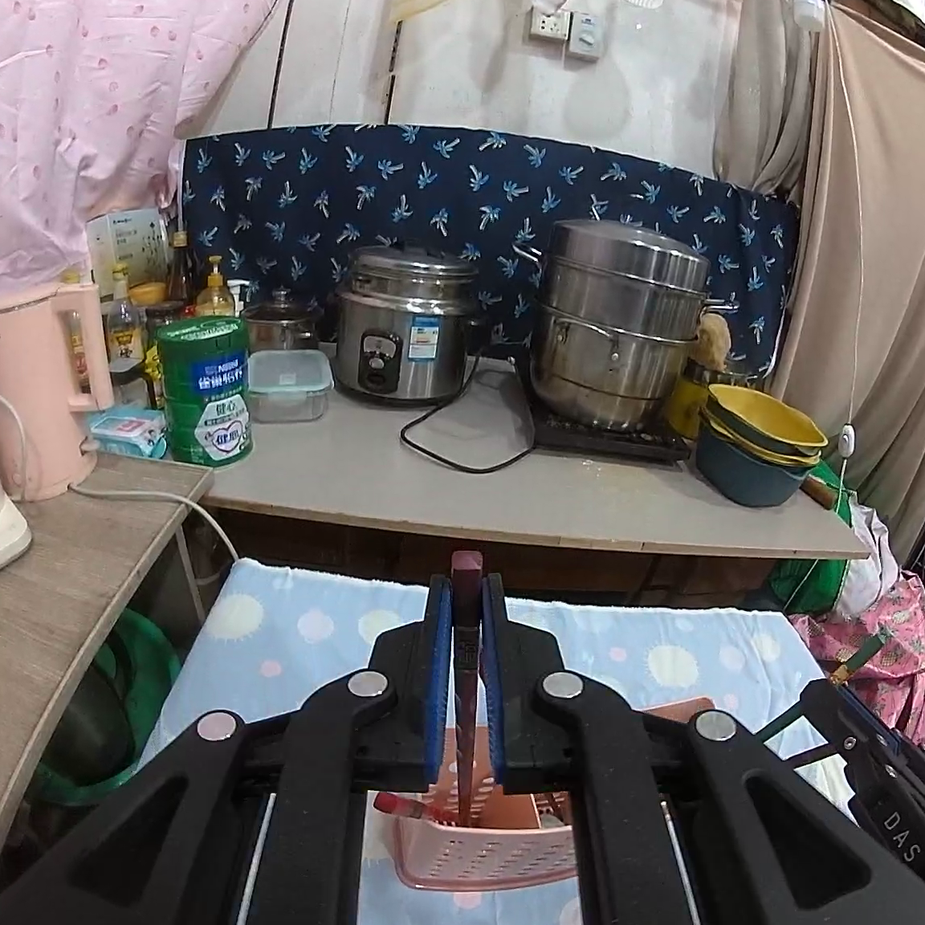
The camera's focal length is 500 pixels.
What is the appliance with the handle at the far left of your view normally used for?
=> Boiling water
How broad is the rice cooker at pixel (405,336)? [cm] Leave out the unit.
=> 22.4
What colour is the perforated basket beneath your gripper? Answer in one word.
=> Pink
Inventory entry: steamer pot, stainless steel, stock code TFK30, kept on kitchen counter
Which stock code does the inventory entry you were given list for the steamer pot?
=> TFK30
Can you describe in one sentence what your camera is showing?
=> My gripper is holding a slim dark reddish object upright over a pink basket on a pale blue spotted cloth, with a counter of pots, containers and a kettle behind it.
